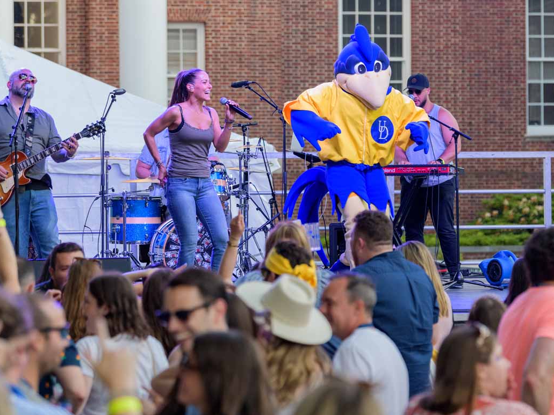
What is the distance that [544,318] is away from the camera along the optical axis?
224 inches

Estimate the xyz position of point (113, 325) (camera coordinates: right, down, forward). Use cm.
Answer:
(-61, 44, 603)

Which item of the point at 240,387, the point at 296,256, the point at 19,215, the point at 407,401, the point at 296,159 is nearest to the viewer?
the point at 240,387

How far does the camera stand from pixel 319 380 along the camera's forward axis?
5121 mm

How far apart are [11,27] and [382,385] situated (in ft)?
76.5

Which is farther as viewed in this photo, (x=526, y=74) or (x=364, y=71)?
(x=526, y=74)

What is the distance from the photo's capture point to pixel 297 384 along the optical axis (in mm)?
5054

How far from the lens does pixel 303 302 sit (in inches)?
216

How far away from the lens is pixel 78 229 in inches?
833

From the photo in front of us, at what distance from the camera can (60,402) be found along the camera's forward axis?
5.38 meters

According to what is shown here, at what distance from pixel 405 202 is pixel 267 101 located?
1.69 meters

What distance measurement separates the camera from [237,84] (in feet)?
48.9

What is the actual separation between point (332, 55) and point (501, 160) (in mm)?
3858

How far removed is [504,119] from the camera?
31.7 meters

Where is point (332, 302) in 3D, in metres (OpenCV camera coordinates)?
(0.21, 0.36, 6.10)

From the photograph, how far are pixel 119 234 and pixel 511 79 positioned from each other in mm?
15480

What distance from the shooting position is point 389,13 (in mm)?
31936

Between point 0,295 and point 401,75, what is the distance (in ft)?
92.5

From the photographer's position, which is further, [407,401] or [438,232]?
[438,232]

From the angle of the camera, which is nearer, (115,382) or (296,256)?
(115,382)

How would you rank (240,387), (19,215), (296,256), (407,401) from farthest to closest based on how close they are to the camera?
(19,215), (296,256), (407,401), (240,387)

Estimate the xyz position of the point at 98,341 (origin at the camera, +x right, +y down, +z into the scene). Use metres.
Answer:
(-0.66, 0.50, 5.99)

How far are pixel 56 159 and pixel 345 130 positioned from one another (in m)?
2.38
